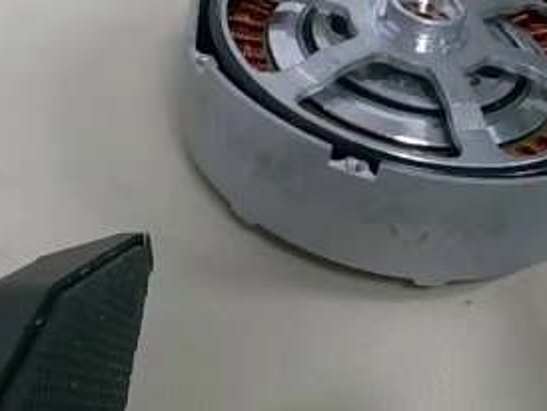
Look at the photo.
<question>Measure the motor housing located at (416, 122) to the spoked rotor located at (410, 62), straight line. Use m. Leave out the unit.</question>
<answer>0.015</answer>
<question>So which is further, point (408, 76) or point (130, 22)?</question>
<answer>point (130, 22)</answer>
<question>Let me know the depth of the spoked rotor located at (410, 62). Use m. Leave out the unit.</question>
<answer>0.150</answer>
